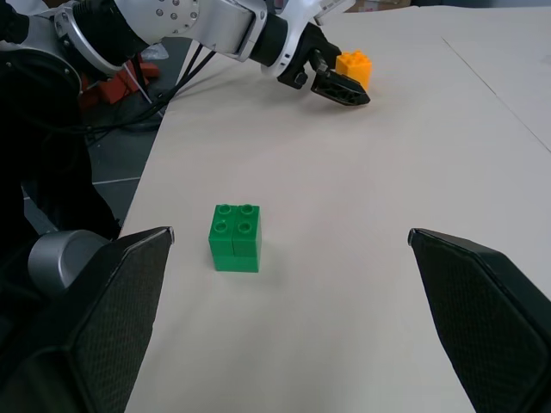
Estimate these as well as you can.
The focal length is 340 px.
Q1. Find the distance between the spot at pixel (321,264) and the camera. (in centimetres) Tell me briefly.
A1. Estimated at 23.9 cm.

Q2. Let me know whether the spot at pixel (89,247) is farther from the camera than 25 cm.
A2. Yes

Q3. Order the spot at pixel (509,354) and the spot at pixel (155,269) by distance to the camera: which is closest? Answer in a sentence.
A3. It looks like the spot at pixel (509,354) is nearer.

Q4. Estimate the true distance between the spot at pixel (155,269) and the spot at pixel (446,64). (in centimetres) Answer in a sentence.
A4. It's about 50.5 cm.

Q5. Tell me whether the spot at pixel (446,64) is closer to the camera than the spot at pixel (73,71).
A5. No

Q6. Quick one: depth of the spot at pixel (297,79) (centimetres)? Tell me briefly.
A6. 37.1 cm, roughly.

